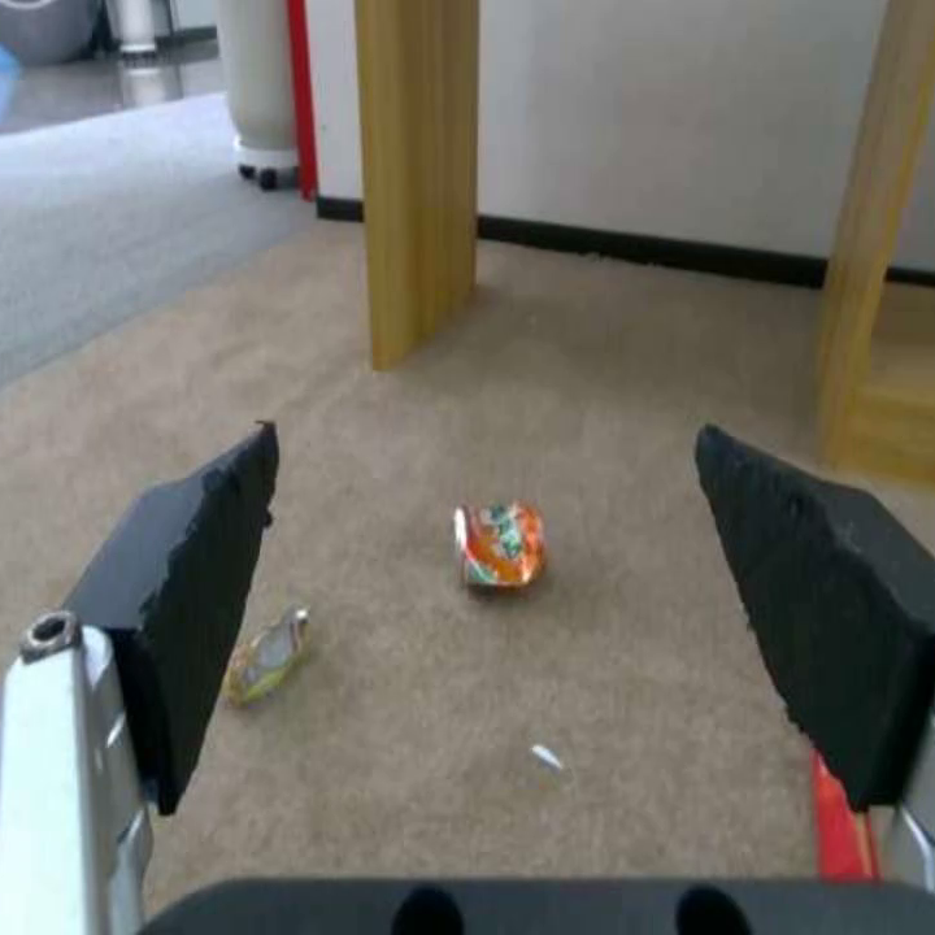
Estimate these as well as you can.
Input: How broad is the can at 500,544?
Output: 9.3 cm
